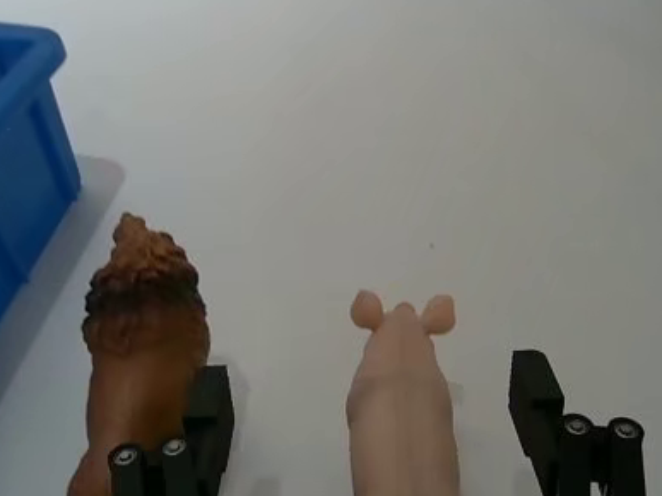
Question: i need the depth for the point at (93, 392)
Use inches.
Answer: I'd estimate 7.1 inches.

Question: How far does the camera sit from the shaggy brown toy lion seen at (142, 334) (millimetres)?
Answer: Looks like 181 millimetres.

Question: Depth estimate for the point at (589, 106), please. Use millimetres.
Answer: Looks like 340 millimetres.

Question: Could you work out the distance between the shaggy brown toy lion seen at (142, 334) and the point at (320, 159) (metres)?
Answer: Approximately 0.157 metres.

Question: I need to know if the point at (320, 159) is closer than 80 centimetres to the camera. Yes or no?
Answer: Yes.

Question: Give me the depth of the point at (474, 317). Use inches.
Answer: It's about 10.0 inches away.

